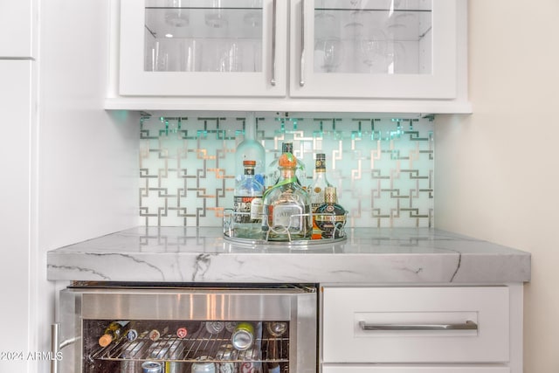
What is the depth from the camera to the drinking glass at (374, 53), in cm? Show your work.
Edge pixels: (376, 29), (377, 73)
Real size across the line of sight ≈ 14.5 cm
Size in pixels = sqrt((377 - 376)^2 + (73 - 29)^2) = 44 px
Focal length ≈ 390 px
Distance = focal length * real size / size in pixels = 390 * 14.5 / 44 = 128.5 cm
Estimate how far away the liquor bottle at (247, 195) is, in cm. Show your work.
Edge pixels: (251, 160), (247, 239)
Real size across the line of sight ≈ 25.3 cm
Size in pixels = sqrt((251 - 247)^2 + (239 - 160)^2) = 79 px
Distance = focal length * real size / size in pixels = 390 * 25.3 / 79 = 124.9 cm
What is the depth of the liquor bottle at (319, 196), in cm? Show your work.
Edge pixels: (325, 161), (312, 238)
Real size across the line of sight ≈ 26.0 cm
Size in pixels = sqrt((325 - 312)^2 + (238 - 161)^2) = 78 px
Distance = focal length * real size / size in pixels = 390 * 26.0 / 78 = 130.0 cm
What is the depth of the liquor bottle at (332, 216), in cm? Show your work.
Edge pixels: (330, 186), (329, 239)
Real size across the line of sight ≈ 15.9 cm
Size in pixels = sqrt((330 - 329)^2 + (239 - 186)^2) = 53 px
Distance = focal length * real size / size in pixels = 390 * 15.9 / 53 = 117.0 cm
